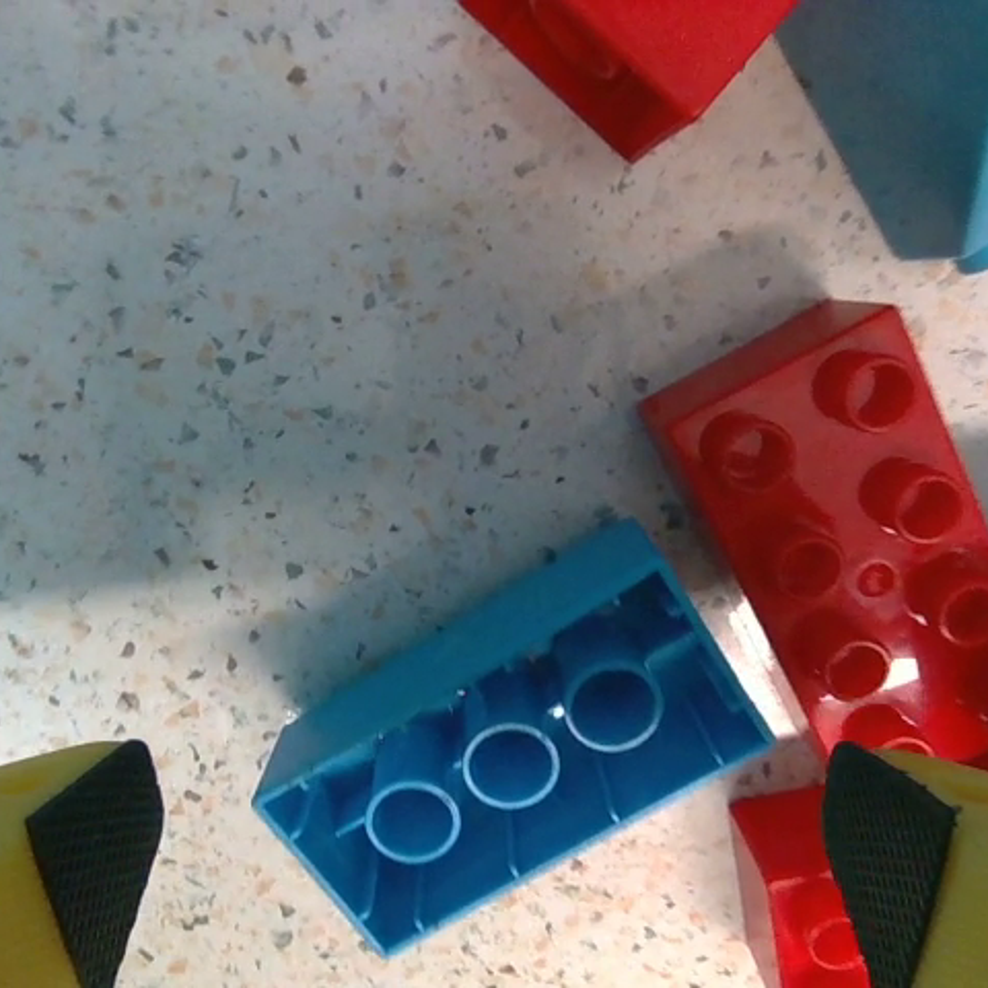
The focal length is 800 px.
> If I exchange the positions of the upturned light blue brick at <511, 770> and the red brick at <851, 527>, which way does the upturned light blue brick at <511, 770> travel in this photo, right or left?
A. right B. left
A
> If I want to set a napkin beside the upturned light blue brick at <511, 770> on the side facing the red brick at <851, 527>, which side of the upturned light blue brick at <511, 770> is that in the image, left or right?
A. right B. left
A
